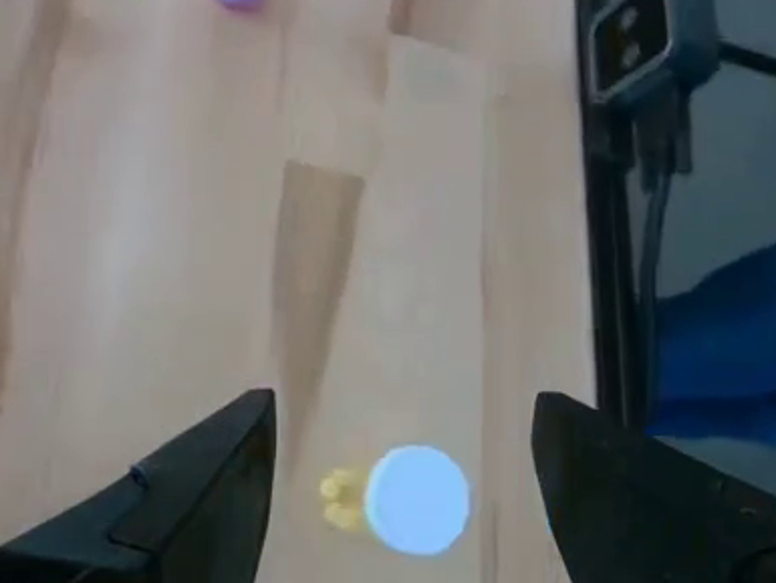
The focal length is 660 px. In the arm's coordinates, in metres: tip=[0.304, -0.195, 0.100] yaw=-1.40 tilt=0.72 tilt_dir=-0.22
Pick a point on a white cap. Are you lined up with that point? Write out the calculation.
White cap: at (402, 501)
Going straight down, the gripper lands at: (278, 470)
Gap right in the picture ≈ 0.018 m
Gap up in the picture ≈ -0.011 m
Picture right, in the arm's axes = (cos(yaw), sin(yaw)) = (cos(-1.40), sin(-1.40)) = (0.170, -0.985)
Picture up, in the arm's axes = (-sin(yaw), cos(yaw)) = (0.985, 0.170)
Move = gap right × picture right + gap up × picture up = 0.018 × (0.170, -0.985) + (-0.011) × (0.985, 0.170) = (-0.008, -0.020) m
Target = tip + move = (0.304, -0.195) + (-0.008, -0.020) = (0.296, -0.215) m
Distance to move = √((-0.008)² + (-0.020)²) = 0.022 m
Lined up (within 0.02 m)? 0.022 ≥ 0.02, so no
